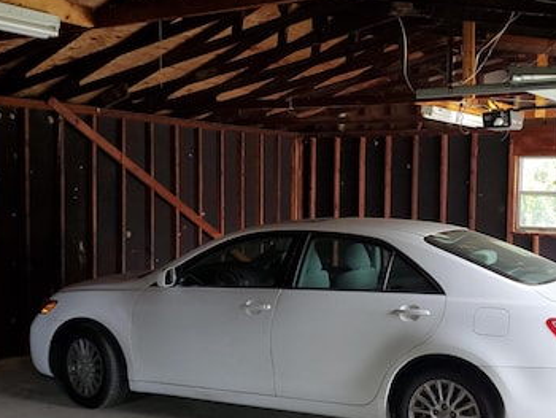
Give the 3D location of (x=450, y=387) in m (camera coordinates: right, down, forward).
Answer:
(0.97, 1.00, 3.87)

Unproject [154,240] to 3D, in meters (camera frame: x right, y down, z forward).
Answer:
(-1.46, 0.38, 8.53)

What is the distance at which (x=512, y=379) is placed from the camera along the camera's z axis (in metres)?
3.68

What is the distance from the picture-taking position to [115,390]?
5064 millimetres

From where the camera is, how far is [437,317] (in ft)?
12.8

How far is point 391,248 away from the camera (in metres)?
4.23

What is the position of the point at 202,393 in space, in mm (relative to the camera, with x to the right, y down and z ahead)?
(-495, 1221, 4667)

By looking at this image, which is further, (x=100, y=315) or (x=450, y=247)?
(x=100, y=315)

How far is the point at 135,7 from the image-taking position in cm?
424

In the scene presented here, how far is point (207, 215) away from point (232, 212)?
1.77 feet

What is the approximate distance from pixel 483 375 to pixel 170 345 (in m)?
2.10

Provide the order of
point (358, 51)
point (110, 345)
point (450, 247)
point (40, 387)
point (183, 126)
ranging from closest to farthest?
point (450, 247), point (110, 345), point (40, 387), point (358, 51), point (183, 126)

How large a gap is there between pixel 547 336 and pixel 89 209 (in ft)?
17.6

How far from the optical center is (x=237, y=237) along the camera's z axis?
4702mm

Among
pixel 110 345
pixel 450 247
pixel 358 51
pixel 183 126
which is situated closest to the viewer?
pixel 450 247

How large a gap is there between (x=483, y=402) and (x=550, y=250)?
18.5ft

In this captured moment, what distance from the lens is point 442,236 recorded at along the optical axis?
14.5 feet

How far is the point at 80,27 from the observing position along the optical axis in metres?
4.32

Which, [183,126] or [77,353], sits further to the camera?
[183,126]

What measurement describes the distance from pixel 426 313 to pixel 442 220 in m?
5.84

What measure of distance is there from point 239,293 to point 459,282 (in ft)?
4.71

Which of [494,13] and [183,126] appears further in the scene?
[183,126]

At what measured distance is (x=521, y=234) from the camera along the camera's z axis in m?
9.04
